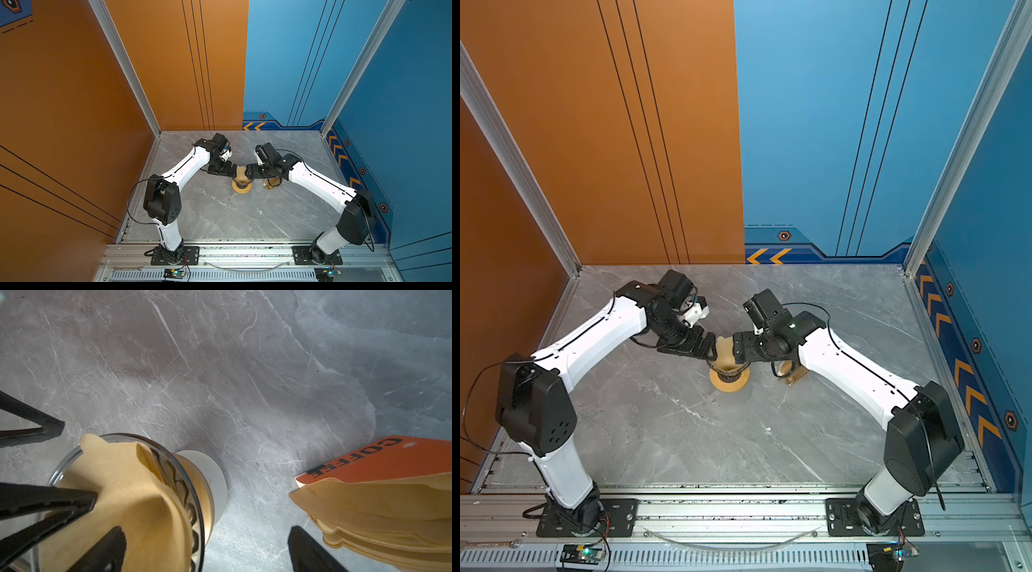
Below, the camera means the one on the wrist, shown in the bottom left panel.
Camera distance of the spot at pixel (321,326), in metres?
about 0.239 m
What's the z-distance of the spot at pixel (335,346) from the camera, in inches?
about 9.3 in
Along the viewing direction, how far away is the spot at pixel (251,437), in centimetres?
about 24.6 cm
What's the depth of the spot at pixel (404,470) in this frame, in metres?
about 0.139 m
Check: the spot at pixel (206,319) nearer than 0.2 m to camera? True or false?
false
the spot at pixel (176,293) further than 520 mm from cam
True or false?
false
